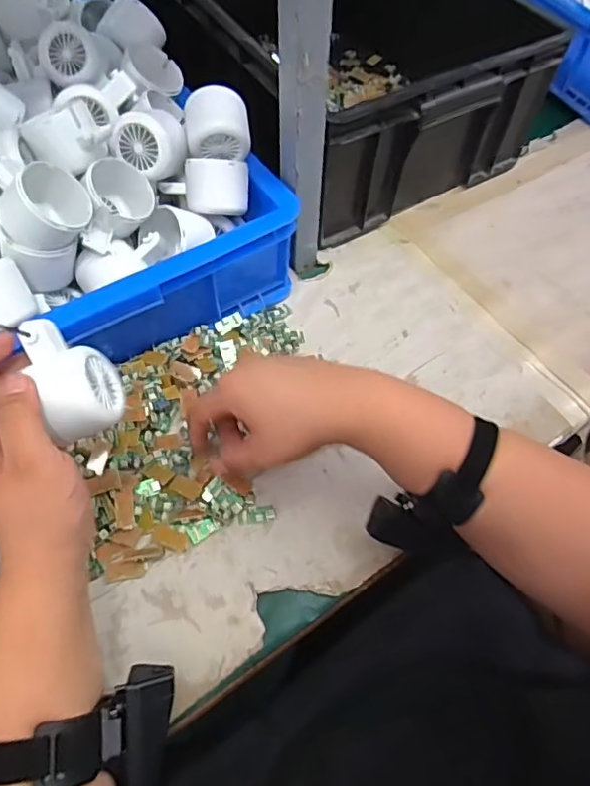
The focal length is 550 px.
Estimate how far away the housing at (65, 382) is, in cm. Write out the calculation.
Edge pixels: (44, 318), (95, 436)
Real size: about 8.7 cm
Size in the image = sqrt((95 - 44)^2 + (436 - 318)^2) = 129 px
Distance = focal length * real size / size in the image = 550 * 8.7 / 129 = 37.1 cm
